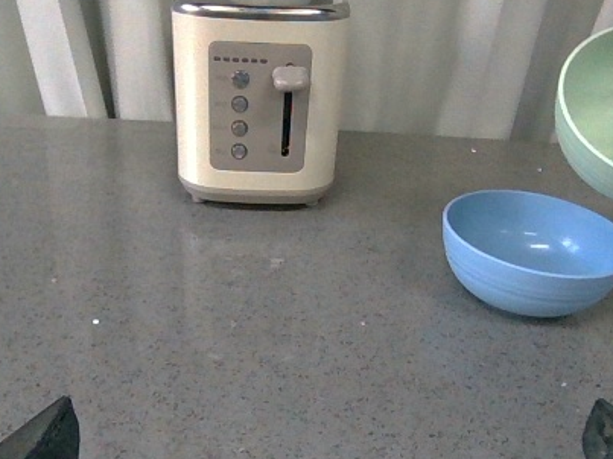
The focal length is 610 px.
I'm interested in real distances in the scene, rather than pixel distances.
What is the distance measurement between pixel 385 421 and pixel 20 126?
66.0 cm

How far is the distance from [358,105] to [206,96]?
1.028 feet

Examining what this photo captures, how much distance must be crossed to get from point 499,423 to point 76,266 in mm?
339

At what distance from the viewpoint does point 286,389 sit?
36.7 cm

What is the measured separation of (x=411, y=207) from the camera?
0.629m

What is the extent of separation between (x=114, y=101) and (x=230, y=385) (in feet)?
1.813

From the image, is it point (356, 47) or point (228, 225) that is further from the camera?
point (356, 47)

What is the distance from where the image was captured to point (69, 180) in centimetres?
64.2

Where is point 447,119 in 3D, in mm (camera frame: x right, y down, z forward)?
(181, -140, 813)

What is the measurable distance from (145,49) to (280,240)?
0.355 metres

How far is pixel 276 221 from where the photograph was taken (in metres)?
0.582

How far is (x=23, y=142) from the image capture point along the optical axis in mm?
740

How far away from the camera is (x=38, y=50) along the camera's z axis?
2.502ft

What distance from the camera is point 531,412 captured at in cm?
36.4

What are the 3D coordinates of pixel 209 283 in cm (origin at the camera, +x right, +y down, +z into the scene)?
(-7.7, 4.3, 47.4)

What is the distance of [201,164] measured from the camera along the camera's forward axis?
1.833 feet

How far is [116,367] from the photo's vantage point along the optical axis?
375 mm

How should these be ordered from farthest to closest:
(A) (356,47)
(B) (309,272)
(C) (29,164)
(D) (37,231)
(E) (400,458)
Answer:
(A) (356,47) → (C) (29,164) → (D) (37,231) → (B) (309,272) → (E) (400,458)

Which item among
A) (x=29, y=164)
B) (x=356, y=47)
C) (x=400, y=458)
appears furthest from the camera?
(x=356, y=47)

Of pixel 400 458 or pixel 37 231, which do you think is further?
pixel 37 231

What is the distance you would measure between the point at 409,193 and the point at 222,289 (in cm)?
27.5

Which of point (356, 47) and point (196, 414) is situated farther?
point (356, 47)

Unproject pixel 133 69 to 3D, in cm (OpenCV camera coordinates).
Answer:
(-21.7, -19.9, 76.7)
